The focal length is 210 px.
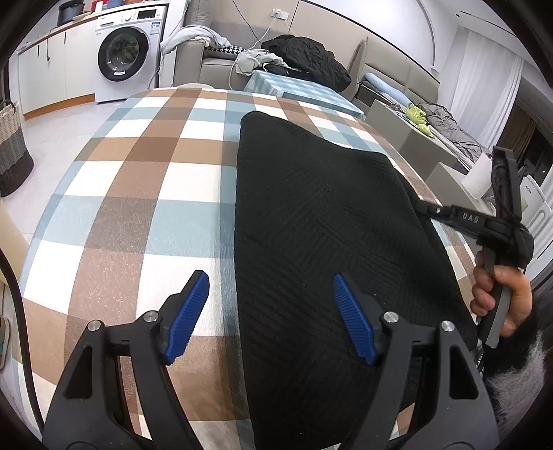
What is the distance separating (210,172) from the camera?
278 mm

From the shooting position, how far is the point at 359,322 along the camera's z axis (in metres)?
0.078

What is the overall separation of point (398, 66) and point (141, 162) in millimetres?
3350

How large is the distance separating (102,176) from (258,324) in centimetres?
27.2

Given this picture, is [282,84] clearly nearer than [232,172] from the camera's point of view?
No

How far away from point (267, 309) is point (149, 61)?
2002mm

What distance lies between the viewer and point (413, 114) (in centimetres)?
90.1

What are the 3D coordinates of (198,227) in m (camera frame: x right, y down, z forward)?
(-0.078, 0.009, 0.216)

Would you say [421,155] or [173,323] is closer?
[173,323]

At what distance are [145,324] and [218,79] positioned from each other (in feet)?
6.024

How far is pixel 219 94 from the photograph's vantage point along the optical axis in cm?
49.8

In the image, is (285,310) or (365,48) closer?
(285,310)

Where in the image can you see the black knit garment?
[332, 222]

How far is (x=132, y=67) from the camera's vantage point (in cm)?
114.0

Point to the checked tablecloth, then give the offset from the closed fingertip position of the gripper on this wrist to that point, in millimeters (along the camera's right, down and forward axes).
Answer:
(138,180), offset (-172, -85, 103)

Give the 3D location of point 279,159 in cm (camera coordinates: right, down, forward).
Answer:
(0.9, -7.8, 27.1)

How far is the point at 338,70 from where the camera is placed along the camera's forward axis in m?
1.535

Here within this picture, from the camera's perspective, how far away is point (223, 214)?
9.32 inches

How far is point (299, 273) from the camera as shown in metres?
0.171
